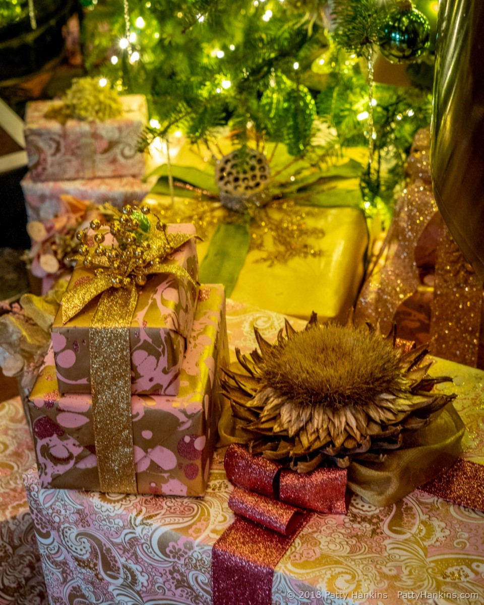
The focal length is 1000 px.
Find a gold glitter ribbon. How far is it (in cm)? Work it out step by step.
Position in the image: (112, 389)
Opposite edges: (112, 291), (114, 491)
Apparent size = √((114 − 112)² + (491 − 291)²) = 200 px
Real size ≈ 15.2 cm
Depth = focal length × real size / apparent size = 1000 × 15.2 / 200 = 76.0 cm
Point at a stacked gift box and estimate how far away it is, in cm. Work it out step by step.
Position in the image: (154, 387)
Opposite edges: (87, 487), (192, 226)
Apparent size = √((192 − 87)² + (487 − 226)²) = 281 px
Real size ≈ 21.9 cm
Depth = focal length × real size / apparent size = 1000 × 21.9 / 281 = 77.9 cm
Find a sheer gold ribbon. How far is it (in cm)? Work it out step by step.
Position in the image: (394, 465)
Opposite edges: (218, 443), (454, 462)
Apparent size = √((454 − 218)² + (462 − 443)²) = 237 px
Real size ≈ 18.4 cm
Depth = focal length × real size / apparent size = 1000 × 18.4 / 237 = 77.6 cm
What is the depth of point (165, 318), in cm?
75.1
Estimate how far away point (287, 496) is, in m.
0.764
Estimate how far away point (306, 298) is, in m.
1.150
